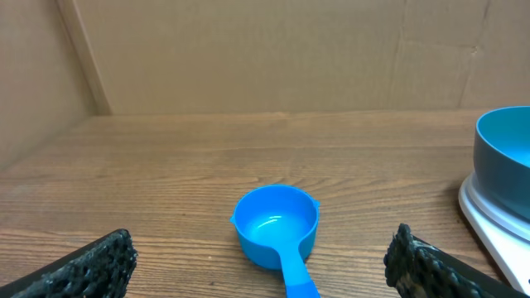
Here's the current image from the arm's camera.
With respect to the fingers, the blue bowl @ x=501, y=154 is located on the right.
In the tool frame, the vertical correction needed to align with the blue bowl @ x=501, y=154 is 1.5 inches down.
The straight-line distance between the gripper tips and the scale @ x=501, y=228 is 11.5 inches.
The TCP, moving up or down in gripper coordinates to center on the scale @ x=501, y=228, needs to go 4.5 inches down.
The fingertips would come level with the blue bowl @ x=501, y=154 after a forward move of 5.7 inches.
